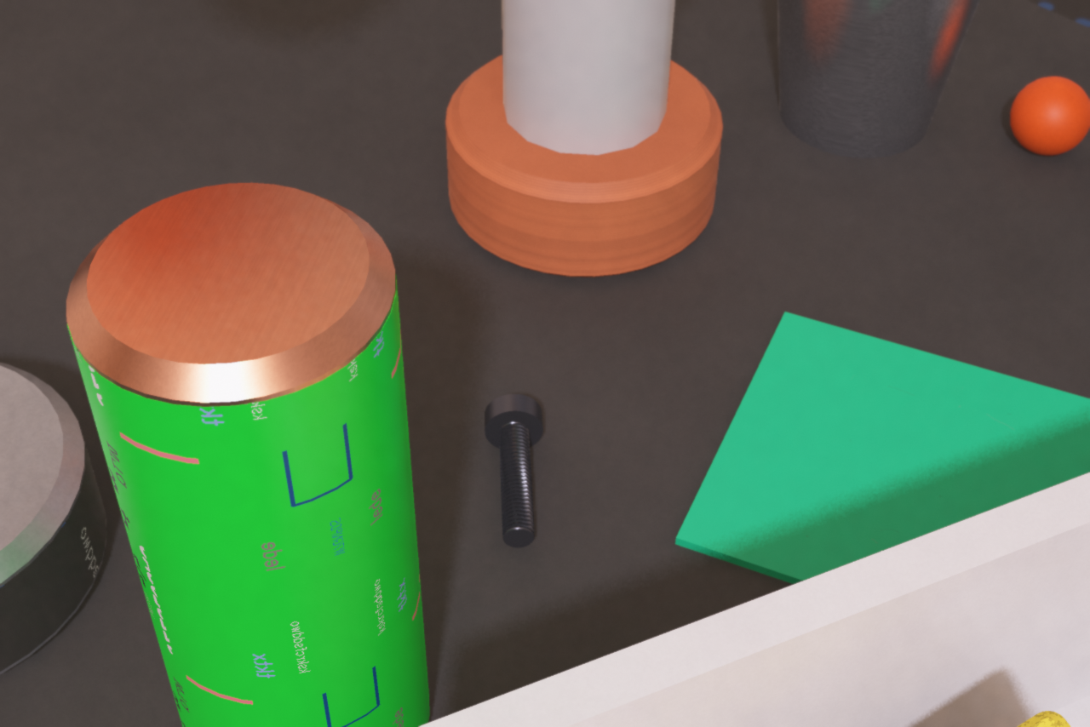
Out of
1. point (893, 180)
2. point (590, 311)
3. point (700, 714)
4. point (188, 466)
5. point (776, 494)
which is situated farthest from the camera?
point (893, 180)

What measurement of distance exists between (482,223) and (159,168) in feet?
0.375

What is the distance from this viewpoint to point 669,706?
0.851 feet

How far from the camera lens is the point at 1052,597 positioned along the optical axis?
0.972ft

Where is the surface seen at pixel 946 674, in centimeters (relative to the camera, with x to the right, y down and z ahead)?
(8.0, 6.2, 29.9)

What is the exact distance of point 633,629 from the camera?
1.165 ft

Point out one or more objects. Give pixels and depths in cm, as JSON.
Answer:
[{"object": "bolt", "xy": [514, 442], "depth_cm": 38.2}, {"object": "ball", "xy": [1050, 116], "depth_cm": 47.5}]

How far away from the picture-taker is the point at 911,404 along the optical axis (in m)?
0.406

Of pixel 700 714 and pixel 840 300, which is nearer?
pixel 700 714

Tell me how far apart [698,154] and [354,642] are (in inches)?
8.22

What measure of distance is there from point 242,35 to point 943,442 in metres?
0.293

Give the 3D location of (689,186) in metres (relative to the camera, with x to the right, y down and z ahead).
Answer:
(0.042, -0.051, 0.434)

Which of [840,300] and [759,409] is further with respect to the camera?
[840,300]

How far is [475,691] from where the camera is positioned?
0.342 meters

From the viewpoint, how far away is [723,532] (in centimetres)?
37.3

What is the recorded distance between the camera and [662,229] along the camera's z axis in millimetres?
437

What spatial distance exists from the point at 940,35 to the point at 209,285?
290mm

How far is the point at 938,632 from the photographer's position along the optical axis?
285mm
